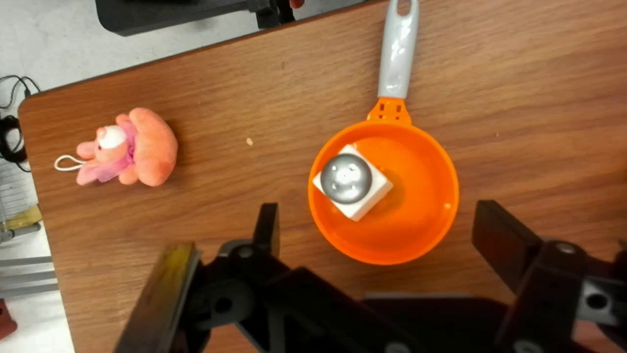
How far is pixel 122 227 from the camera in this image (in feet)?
0.932

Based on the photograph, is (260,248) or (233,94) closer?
(260,248)

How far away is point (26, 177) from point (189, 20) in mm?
1164

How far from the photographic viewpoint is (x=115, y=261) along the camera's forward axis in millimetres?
287

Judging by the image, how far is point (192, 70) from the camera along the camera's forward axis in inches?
10.42

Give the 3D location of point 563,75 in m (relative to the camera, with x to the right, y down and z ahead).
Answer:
(0.157, -0.063, 0.225)

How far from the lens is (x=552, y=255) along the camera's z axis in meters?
0.111

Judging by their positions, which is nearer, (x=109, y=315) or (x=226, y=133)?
(x=226, y=133)

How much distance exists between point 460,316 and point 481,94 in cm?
18.5

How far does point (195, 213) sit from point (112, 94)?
0.365 ft

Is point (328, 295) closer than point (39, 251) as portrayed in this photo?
Yes

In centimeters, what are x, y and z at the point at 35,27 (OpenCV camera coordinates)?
(-84.4, -45.4, 109.6)

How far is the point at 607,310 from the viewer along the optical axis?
0.371 feet

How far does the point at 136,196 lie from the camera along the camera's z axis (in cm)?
28.0

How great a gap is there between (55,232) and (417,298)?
0.310 m

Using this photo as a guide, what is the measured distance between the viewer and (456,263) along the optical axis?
0.245 m

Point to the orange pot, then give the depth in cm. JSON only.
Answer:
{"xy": [416, 220], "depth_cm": 23.5}

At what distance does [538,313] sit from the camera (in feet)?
0.263
